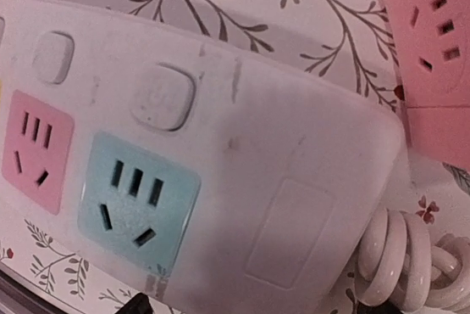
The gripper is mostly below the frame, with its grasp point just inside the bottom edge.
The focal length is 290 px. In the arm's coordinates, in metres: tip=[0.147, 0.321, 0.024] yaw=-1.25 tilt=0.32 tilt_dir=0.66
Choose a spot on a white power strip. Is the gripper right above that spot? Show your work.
White power strip: at (220, 174)
Spot straight below the gripper: (254, 309)
Error right in the picture: about -0.006 m
Error up in the picture: about 0.052 m
Picture right, in the arm's axes = (cos(yaw), sin(yaw)) = (cos(-1.25), sin(-1.25)) = (0.315, -0.949)
Picture up, in the arm's axes = (-sin(yaw), cos(yaw)) = (0.949, 0.315)
Move = error right * picture right + error up * picture up = -0.006 * (0.315, -0.949) + 0.052 * (0.949, 0.315) = (0.047, 0.022) m
Goal = tip + move = (0.147, 0.321) + (0.047, 0.022) = (0.194, 0.343) m
Distance to move = sqrt(0.047^2 + 0.022^2) = 0.052 m
Lined up (within 0.02 m)? 0.052 >= 0.02, so no
